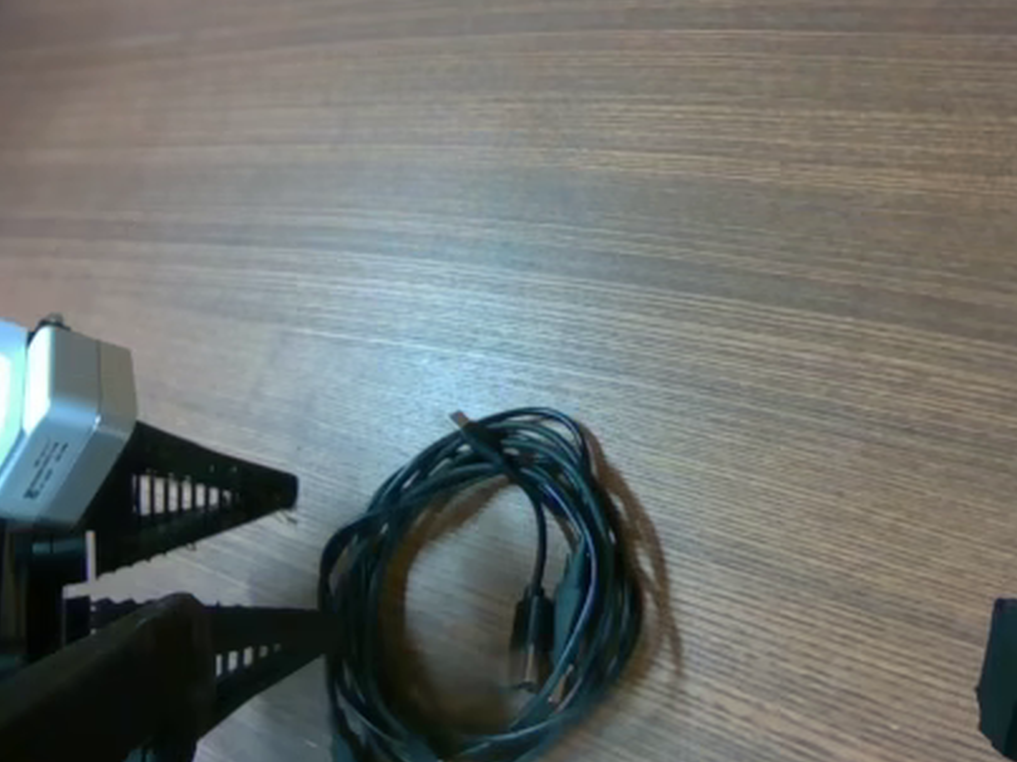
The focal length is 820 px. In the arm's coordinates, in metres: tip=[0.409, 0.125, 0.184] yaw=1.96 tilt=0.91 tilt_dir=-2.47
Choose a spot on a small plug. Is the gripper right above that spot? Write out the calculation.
Small plug: pixel (532, 614)
Spot straight below the gripper: (817, 687)
Gap right in the image ≈ -0.090 m
Gap up in the image ≈ 0.023 m
Image right, in the arm's axes = (cos(yaw), sin(yaw)) = (cos(1.96), sin(1.96)) = (-0.379, 0.925)
Image up, in the arm's axes = (-sin(yaw), cos(yaw)) = (-0.925, -0.379)
Move = gap right × image right + gap up × image up = -0.090 × (-0.379, 0.925) + 0.023 × (-0.925, -0.379) = (0.013, -0.092) m
Goal = tip + move = (0.409, 0.125) + (0.013, -0.092) = (0.422, 0.033) m
Distance to move = √(0.013² + (-0.092)²) = 0.093 m
Lined up (within 0.02 m)? 0.093 ≥ 0.02, so no
